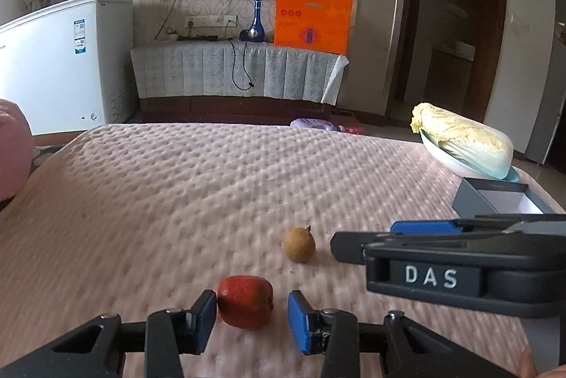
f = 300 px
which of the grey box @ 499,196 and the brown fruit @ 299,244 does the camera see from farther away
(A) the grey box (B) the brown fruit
(A)
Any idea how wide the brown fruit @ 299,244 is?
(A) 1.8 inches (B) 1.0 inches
(B)
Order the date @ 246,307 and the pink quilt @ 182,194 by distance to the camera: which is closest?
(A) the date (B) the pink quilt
(A)
